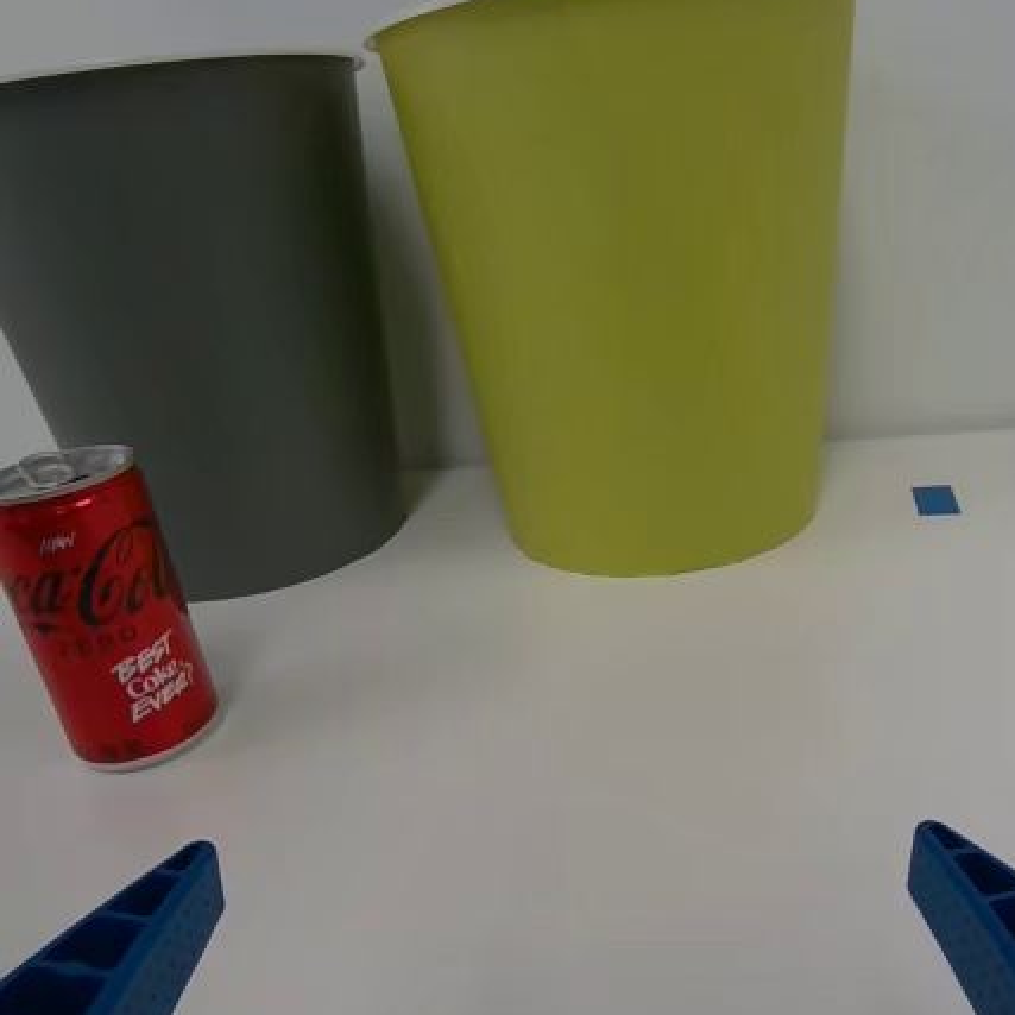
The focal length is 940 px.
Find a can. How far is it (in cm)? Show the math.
Location: (103, 607)
Edge pixels: (46, 454), (150, 758)
Size in pixels = √((150 − 46)² + (758 − 454)²) = 321 px
Actual size ≈ 11.0 cm
Distance = focal length × actual size ÷ size in pixels = 940 × 11.0 ÷ 321 = 32.2 cm
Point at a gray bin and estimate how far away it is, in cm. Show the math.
Location: (224, 305)
Edge pixels: (161, 61), (226, 597)
Size in pixels = √((226 − 161)² + (597 − 61)²) = 540 px
Actual size ≈ 22.9 cm
Distance = focal length × actual size ÷ size in pixels = 940 × 22.9 ÷ 540 = 39.9 cm
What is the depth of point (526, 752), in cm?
31.0
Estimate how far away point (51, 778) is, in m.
0.331
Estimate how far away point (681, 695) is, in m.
0.329
